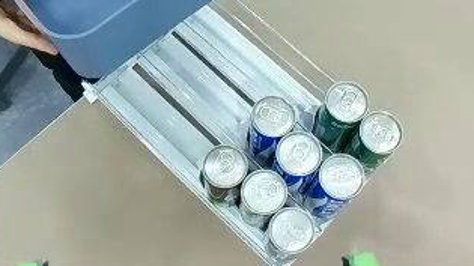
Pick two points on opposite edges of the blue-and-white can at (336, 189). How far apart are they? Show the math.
Real span ≈ 4.6 cm
Endpoints: (319, 172), (348, 201)
Span in pixels = √((348 − 319)² + (201 − 172)²) = 41 px
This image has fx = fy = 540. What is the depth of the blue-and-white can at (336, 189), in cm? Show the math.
Distance = focal length × real span ÷ span in pixels = 540 × 4.6 ÷ 41 = 60.6 cm
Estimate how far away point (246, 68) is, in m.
0.785
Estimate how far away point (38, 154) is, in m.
0.760
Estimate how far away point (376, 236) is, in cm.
68.9
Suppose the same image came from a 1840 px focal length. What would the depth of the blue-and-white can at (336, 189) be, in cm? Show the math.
Distance = focal length × real span ÷ span in pixels = 1840 × 4.6 ÷ 41 = 206.4 cm
